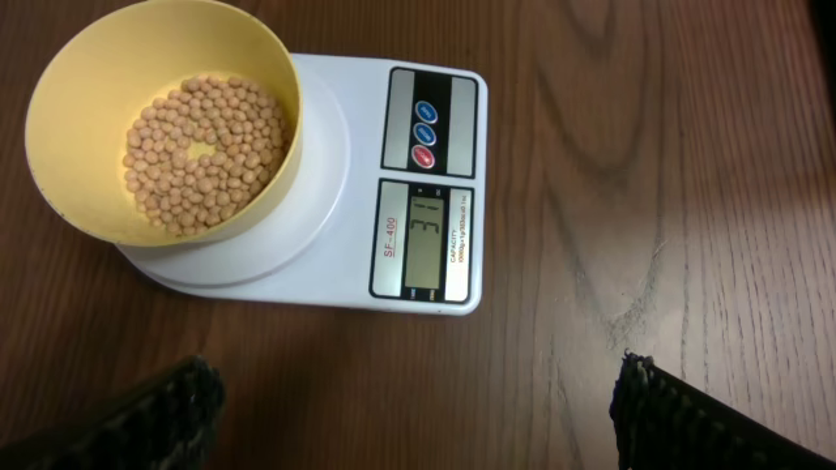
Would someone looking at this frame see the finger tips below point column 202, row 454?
No.
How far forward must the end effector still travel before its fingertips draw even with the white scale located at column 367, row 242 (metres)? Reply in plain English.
For the fingertips to be even with the white scale located at column 367, row 242, the arm must advance 0.140 metres.
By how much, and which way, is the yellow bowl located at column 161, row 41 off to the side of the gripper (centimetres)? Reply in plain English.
The lateral offset of the yellow bowl located at column 161, row 41 from the gripper fingertips is 13.1 centimetres left.
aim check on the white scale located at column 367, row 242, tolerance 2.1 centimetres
No
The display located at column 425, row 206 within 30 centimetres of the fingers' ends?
Yes
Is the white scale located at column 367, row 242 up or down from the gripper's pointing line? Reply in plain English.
To aim directly at the white scale located at column 367, row 242, the end effector must shift, in its own frame, down.
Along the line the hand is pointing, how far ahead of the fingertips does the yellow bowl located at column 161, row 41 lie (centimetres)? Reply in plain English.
In the gripper's forward direction, the gap from the tips to the yellow bowl located at column 161, row 41 measures 16.3 centimetres.
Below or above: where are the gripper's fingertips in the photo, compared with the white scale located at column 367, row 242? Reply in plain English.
In the photo, the gripper's fingertips are below the white scale located at column 367, row 242.
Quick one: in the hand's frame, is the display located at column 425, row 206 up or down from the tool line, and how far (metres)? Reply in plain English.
The up/down move of the end effector in its own frame that lines it up with the display located at column 425, row 206 is 0.021 metres down.
